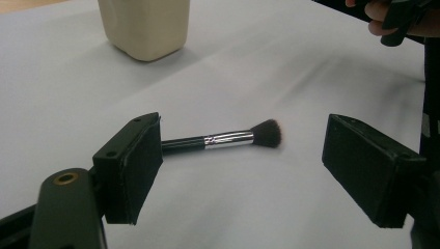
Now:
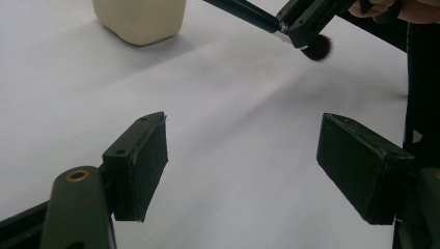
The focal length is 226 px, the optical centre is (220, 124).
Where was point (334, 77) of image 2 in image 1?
[344, 74]
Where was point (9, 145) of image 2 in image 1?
[34, 161]
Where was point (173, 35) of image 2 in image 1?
[180, 49]
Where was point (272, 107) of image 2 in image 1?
[280, 109]
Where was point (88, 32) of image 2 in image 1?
[101, 53]
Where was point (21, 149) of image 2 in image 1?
[43, 165]
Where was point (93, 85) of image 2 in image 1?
[106, 101]
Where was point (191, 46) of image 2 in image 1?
[197, 57]
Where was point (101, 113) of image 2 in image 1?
[114, 127]
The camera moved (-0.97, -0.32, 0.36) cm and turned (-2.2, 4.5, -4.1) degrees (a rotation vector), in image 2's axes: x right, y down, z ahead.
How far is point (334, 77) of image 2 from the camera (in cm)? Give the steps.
Match in image 1: (344, 74)
Lens distortion: small
Without the rotation = (344, 74) rotated by (2.2, -4.5, 4.1) degrees = (326, 75)
Shift in x = 326 - 334 = -8 px, too small to triangulate
Depth by eye ~ 33.7 cm
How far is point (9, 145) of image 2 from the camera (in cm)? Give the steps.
Match in image 1: (34, 161)
Lens distortion: small
Without the rotation = (34, 161) rotated by (2.2, -4.5, 4.1) degrees = (1, 140)
Shift in x = 1 - 9 = -8 px, too small to triangulate
Depth by eye ~ 15.3 cm
